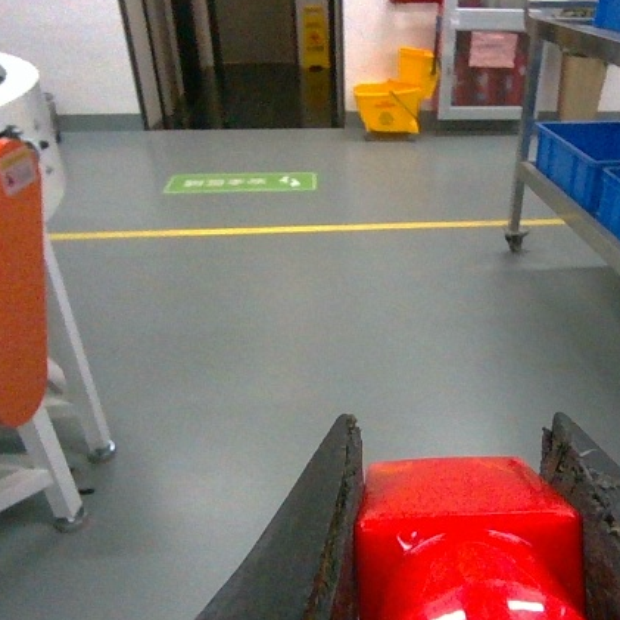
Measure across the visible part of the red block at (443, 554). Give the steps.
Physical size: about 3.1 cm
Opposite edges: (357, 554), (582, 554)
Size in pixels = 582 - 357 = 225 px
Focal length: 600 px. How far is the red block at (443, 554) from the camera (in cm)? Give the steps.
Distance from the camera = focal length * physical size / size in pixels = 600 * 3.1 / 225 = 8.3 cm
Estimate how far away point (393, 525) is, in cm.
7.9
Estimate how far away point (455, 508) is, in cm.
8.1
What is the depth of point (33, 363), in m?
0.982
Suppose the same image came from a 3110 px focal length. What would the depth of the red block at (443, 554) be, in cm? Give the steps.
Distance from the camera = focal length * physical size / size in pixels = 3110 * 3.1 / 225 = 42.8 cm
